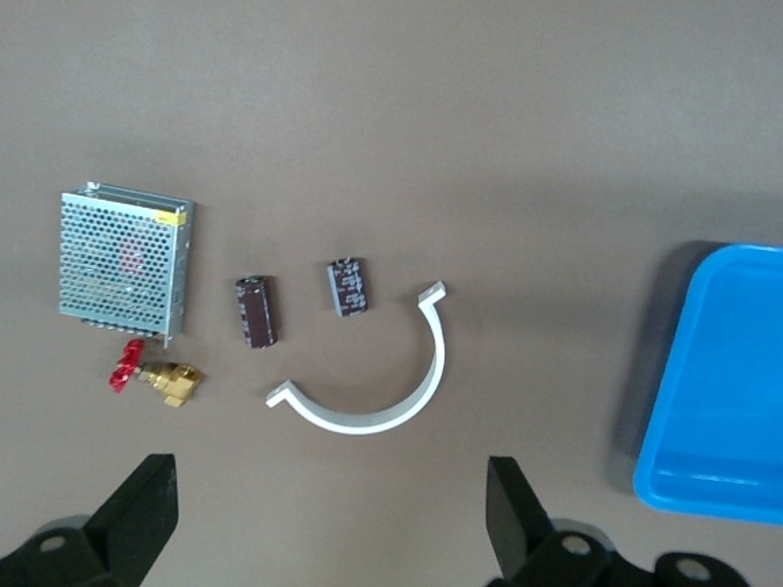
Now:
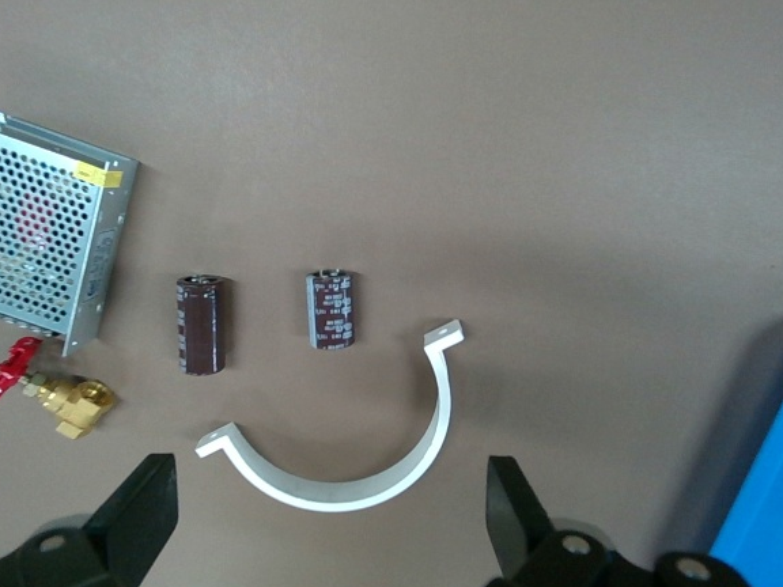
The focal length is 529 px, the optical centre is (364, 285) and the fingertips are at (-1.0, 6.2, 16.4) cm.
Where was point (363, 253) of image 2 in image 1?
[366, 242]
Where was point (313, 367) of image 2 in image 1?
[341, 331]
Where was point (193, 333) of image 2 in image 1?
[252, 319]
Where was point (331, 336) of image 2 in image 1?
[351, 306]
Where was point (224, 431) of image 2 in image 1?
[284, 386]
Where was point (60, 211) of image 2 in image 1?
[149, 246]
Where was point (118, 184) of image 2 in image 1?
[185, 221]
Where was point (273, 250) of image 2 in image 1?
[300, 251]
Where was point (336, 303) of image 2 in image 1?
[351, 282]
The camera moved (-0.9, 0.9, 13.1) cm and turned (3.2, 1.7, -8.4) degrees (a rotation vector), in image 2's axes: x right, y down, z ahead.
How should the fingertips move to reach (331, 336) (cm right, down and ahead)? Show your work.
In image 1: (351, 306)
Lens distortion: small
Corrected for the turn = (351, 306) rotated by (-3.2, -1.7, 8.4) degrees = (330, 332)
Parallax in y = 332 − 336 = -4 px, too small to triangulate
Depth by eye ≈ 33.3 cm
Right of the camera = (x − centre x) × depth / focal length = (331 − 364) × 33.3 / 529 = -2.1 cm
Down from the camera = (y − centre y) × depth / focal length = (336 − 285) × 33.3 / 529 = 3.2 cm
From the fingertips = (right, down, depth) − fingertips = (-2.1, 3.2, 33.3) − (-1.0, 6.2, 16.4) = (-1.1, -3.0, 16.9) cm
Between the fingers? no
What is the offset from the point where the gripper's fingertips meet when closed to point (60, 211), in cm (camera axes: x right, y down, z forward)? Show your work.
In image 1: (149, 246)
Lens distortion: small
Corrected for the turn = (149, 246) rotated by (-3.2, -1.7, 8.4) degrees = (137, 243)
Parallax in x = 137 − 60 = 77 px
Pixels from centre = 137 − 364 = -227 px
Depth = (focal length × move right − pixels from centre × move ahead) / parallax = (529 × (-0.9) − (-227) × 13.1) / 77 = (-476.1 − (-2973.7)) / 77 = 2497.6 / 77 = 32.4 cm
Right of the camera ≈ -18.9 cm
Down from the camera ≈ -4.6 cm
From the fingertips = (right, down, depth) − fingertips = (-18.9, -4.6, 32.4) − (-1.0, 6.2, 16.4) = (-17.9, -10.8, 16.0) cm
Between the fingers? no
